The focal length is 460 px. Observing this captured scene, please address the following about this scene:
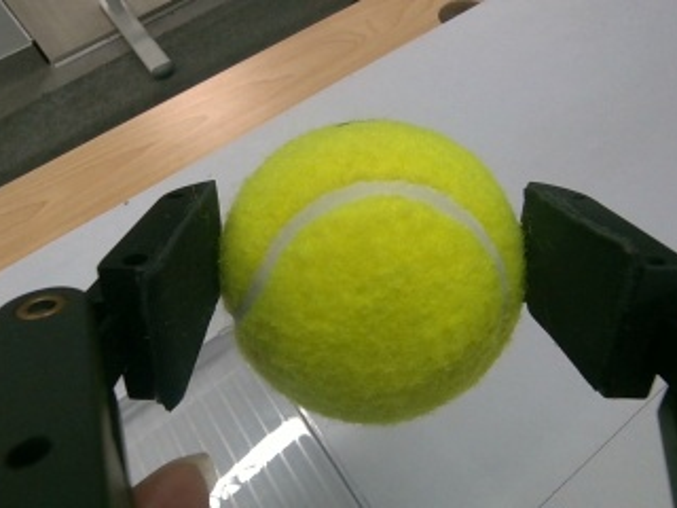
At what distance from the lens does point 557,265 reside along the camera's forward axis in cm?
8.7

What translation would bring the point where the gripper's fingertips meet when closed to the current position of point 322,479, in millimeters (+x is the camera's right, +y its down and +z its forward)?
(-13, 116, 118)

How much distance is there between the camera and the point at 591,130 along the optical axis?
32.8cm

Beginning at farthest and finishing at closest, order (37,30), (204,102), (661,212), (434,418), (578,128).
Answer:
(37,30) → (204,102) → (578,128) → (661,212) → (434,418)

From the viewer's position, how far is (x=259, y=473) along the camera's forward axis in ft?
0.751

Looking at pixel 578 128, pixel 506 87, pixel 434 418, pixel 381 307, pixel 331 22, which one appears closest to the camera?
pixel 381 307

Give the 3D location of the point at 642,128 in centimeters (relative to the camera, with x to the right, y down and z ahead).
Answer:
(21.8, -9.0, 32.7)

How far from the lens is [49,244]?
31.3cm

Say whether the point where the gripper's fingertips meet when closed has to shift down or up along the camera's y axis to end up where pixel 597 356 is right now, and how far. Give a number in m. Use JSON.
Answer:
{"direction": "down", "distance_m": 0.022}

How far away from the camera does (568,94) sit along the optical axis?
34.7 cm

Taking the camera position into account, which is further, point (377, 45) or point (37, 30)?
point (37, 30)

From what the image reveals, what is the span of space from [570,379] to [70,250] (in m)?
0.318

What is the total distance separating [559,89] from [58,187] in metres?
0.403

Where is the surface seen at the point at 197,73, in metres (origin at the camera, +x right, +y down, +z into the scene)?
(-0.446, -0.574, 1.456)

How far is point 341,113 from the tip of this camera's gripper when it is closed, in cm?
26.6

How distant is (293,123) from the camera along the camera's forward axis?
35.2 centimetres

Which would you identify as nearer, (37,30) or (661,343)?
(661,343)

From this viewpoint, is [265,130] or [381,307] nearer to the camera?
[381,307]

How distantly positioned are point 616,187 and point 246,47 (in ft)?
4.739

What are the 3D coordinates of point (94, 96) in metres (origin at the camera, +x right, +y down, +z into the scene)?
(-0.760, -0.490, 1.424)

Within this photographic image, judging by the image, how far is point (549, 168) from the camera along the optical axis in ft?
1.026

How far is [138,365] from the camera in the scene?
7.5cm

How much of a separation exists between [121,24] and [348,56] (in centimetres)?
148.1

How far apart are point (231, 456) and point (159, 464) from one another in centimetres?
3.7

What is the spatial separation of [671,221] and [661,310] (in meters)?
0.270

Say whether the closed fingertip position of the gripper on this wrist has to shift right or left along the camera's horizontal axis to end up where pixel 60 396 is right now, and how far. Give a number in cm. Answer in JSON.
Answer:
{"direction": "left", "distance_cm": 3.8}

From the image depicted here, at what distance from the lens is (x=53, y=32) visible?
1.526m
